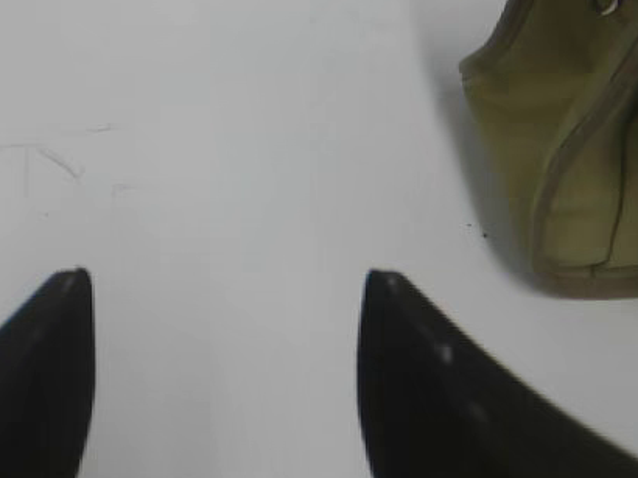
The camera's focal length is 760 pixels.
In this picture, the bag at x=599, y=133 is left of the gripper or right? right
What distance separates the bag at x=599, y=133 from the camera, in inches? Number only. 9.0
